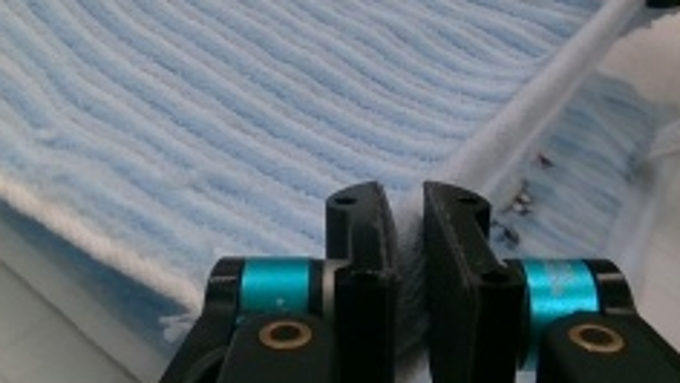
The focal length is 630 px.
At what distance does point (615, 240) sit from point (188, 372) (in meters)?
0.192

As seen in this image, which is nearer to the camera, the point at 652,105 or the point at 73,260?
the point at 73,260

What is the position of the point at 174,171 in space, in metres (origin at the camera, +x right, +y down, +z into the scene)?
(-0.049, -0.006, 0.187)

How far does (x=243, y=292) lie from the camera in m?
0.083

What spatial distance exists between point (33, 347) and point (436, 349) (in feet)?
0.323

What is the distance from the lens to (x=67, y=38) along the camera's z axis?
214 millimetres

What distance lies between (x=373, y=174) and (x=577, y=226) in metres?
0.078

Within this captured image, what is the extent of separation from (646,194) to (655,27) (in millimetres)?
175

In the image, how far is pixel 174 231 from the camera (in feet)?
0.547

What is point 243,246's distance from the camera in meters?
0.171

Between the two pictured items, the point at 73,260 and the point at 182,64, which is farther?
the point at 182,64

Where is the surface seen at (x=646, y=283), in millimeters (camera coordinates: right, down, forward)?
(105, 32, 213)

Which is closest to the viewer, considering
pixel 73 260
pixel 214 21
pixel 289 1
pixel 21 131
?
pixel 73 260

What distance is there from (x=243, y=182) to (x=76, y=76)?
69 millimetres

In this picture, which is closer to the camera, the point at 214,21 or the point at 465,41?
the point at 214,21

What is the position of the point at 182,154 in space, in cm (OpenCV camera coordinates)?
(-4.8, -1.1, 19.1)

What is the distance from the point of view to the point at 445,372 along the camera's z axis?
0.285 feet

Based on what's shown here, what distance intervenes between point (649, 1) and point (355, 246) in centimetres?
22.5

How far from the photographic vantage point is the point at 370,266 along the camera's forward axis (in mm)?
82

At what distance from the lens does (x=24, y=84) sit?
19.4 cm

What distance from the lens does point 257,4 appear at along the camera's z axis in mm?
258

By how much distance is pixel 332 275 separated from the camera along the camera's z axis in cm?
8.3

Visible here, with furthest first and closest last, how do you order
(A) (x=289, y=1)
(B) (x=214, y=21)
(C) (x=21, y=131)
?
(A) (x=289, y=1) → (B) (x=214, y=21) → (C) (x=21, y=131)
